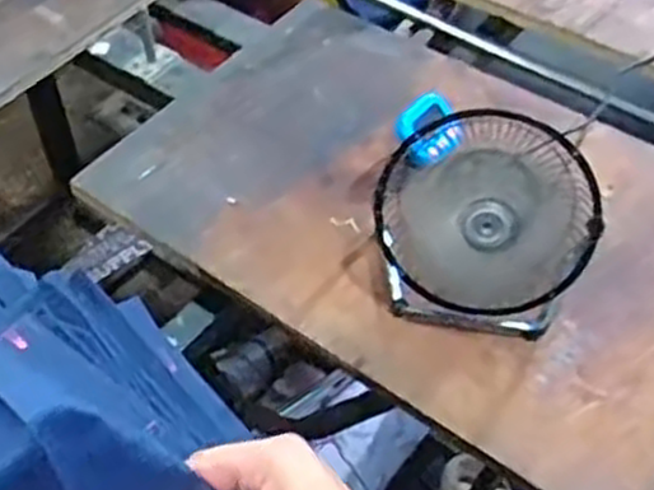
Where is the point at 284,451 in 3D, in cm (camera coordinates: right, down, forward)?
(-2.1, 9.5, 43.1)

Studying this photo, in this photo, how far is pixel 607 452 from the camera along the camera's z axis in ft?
2.435

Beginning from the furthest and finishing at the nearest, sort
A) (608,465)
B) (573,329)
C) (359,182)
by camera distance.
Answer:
(359,182)
(573,329)
(608,465)

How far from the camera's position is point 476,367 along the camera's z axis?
2.573 feet

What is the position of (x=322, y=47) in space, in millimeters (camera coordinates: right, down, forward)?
(-6, -231, 1056)

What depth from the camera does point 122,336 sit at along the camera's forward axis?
733mm

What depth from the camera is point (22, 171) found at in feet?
7.275

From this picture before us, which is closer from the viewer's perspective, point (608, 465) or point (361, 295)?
point (608, 465)

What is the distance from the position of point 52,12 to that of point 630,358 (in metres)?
0.790

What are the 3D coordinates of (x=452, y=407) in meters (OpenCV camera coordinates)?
(0.100, 0.131, 0.761)

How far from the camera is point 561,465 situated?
28.83 inches

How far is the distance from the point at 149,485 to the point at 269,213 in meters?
0.496

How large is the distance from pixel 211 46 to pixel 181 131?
0.292m

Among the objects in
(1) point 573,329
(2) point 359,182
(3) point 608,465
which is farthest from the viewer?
(2) point 359,182

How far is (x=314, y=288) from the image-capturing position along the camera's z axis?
0.842 meters

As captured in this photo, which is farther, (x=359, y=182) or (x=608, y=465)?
(x=359, y=182)

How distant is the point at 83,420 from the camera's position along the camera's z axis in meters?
0.407

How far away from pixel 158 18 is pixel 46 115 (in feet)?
2.473

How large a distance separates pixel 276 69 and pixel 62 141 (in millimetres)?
1032

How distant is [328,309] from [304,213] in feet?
0.373

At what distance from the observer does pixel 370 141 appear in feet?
3.178

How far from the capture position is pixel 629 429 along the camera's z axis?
2.479 ft
